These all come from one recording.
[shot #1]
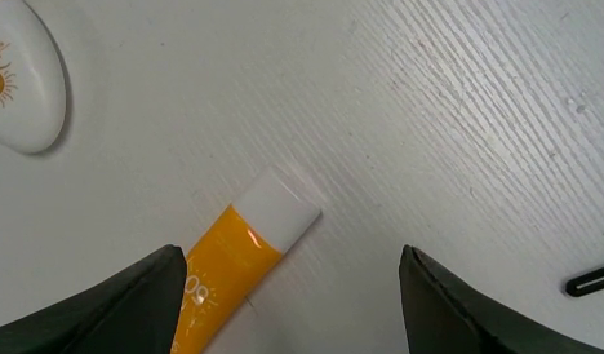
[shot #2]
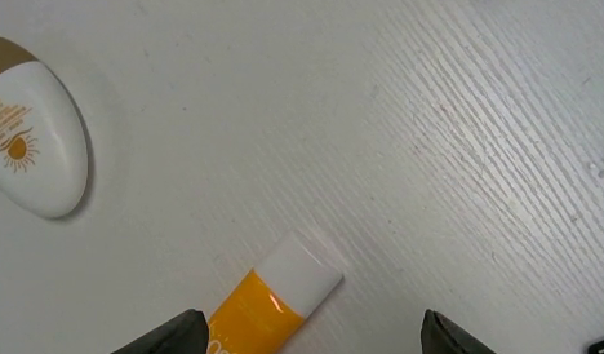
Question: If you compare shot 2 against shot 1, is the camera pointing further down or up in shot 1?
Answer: down

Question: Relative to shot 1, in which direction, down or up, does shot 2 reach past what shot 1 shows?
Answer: up

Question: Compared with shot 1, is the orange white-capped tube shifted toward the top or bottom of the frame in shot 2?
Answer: bottom

